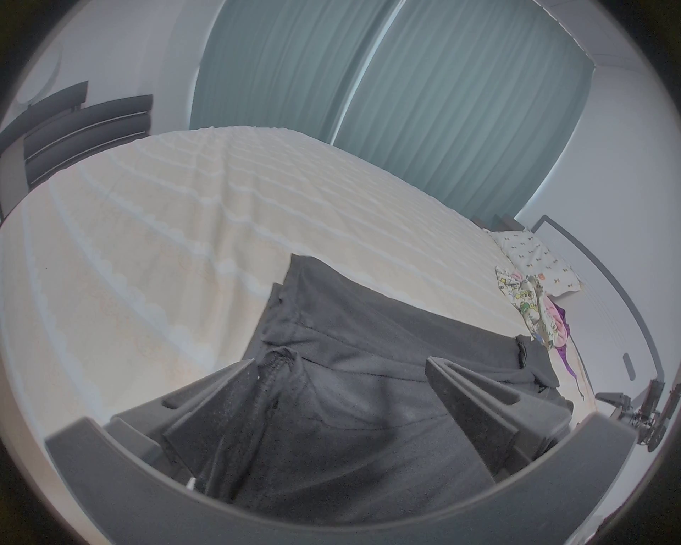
How much deeper does the point at 447,125 sit in the image than the point at 381,302 in inches? Number only.
32.7
Which of the point at 217,149 and the point at 181,285 is at the greater distance from the camera?
point at 217,149
Work out which of the point at 284,400 and the point at 260,162 is closer to the camera.
point at 284,400
Quick one: depth of the point at 500,249 in inches? Number only.
39.4
What is the Euclidean distance between the point at 217,149 and the point at 284,400 in inches? Number only.
21.2
Length of the straight line joining the point at 181,285 and the point at 260,162 in inches? Number only.
14.9
